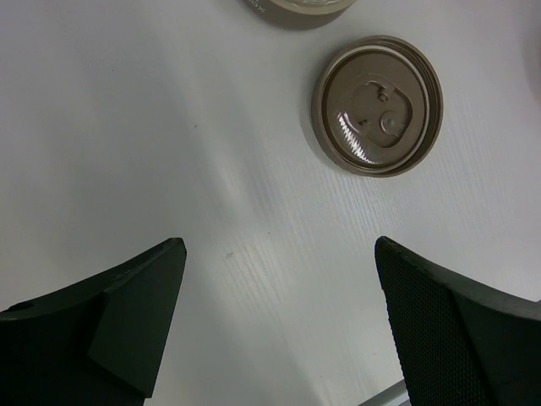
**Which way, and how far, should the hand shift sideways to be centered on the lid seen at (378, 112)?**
87 mm to the right

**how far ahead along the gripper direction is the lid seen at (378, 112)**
165 mm

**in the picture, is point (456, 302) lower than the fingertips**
yes

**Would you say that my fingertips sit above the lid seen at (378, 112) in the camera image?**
no

